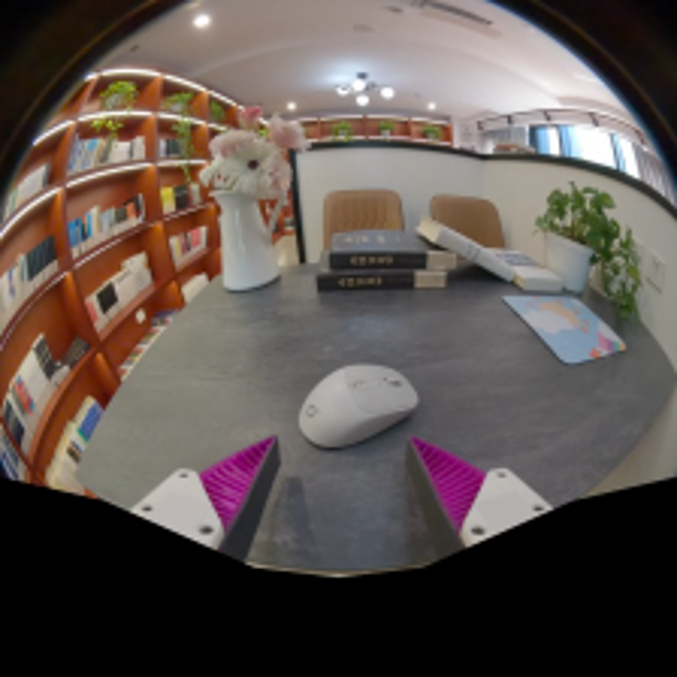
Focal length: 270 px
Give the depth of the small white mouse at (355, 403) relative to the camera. 20.3 cm
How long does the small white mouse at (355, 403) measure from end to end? 9.9 cm
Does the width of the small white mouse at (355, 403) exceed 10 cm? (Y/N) N
